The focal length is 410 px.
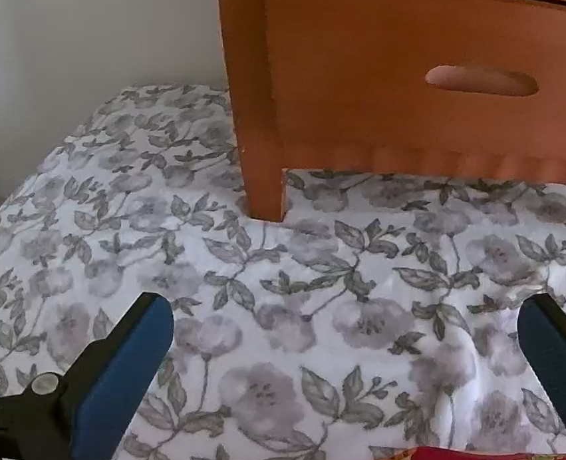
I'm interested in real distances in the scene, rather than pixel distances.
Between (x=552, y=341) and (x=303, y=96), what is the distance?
31.1 cm

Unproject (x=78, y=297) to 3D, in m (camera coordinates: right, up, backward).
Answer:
(-0.235, -0.082, -0.421)

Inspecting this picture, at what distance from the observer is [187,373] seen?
349 mm

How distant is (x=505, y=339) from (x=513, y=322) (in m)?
0.024

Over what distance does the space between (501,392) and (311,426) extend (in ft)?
0.537

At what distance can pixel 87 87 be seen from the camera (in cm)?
87.9

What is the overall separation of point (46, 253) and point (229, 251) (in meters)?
0.255

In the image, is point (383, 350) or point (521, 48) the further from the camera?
point (383, 350)

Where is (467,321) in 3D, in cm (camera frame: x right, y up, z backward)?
(17.2, -9.2, -35.2)

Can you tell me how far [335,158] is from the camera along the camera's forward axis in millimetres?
406

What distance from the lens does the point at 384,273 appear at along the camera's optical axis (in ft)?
1.342

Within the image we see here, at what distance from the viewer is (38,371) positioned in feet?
1.151

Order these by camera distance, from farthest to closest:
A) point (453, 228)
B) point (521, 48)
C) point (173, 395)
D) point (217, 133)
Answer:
point (217, 133), point (453, 228), point (173, 395), point (521, 48)

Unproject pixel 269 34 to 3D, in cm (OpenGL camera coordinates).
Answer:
(-1.6, 16.5, -31.8)

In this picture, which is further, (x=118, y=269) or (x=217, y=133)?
(x=217, y=133)

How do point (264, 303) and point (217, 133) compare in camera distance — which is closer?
point (264, 303)

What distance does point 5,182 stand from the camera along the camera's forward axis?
4.022 ft

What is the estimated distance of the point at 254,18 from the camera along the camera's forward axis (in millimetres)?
323

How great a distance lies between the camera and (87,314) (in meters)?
0.401

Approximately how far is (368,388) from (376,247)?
0.166 m

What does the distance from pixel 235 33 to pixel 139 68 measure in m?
0.582

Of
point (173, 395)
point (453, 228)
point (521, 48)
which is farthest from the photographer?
point (453, 228)

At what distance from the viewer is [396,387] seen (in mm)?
319
